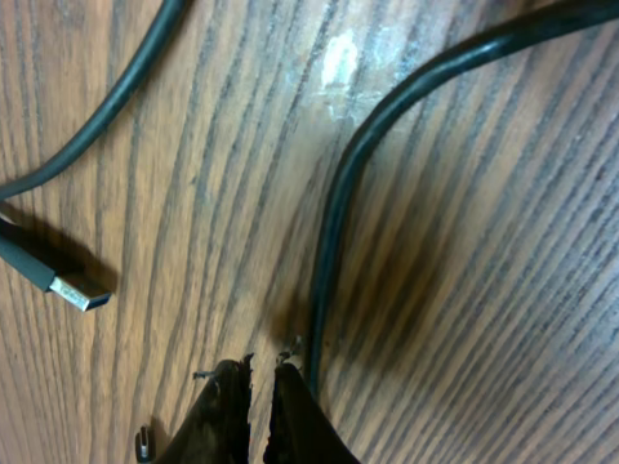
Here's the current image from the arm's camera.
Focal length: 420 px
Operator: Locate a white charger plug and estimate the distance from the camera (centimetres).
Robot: This image doesn't seem to have a white charger plug in it.
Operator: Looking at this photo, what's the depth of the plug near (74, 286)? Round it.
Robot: roughly 11 cm
